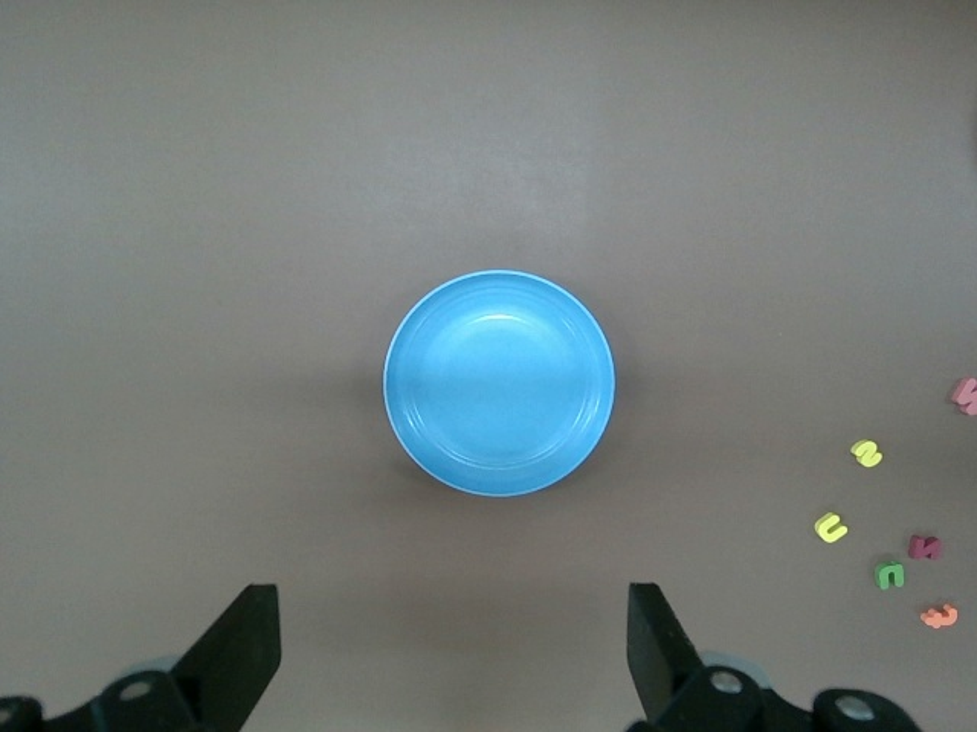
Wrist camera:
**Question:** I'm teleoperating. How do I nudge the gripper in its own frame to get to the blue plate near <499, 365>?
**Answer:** The gripper should go 1.5 centimeters right, 3.7 centimeters up and 36.4 centimeters forward.

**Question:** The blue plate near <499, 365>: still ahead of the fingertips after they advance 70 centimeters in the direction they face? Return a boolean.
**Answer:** False

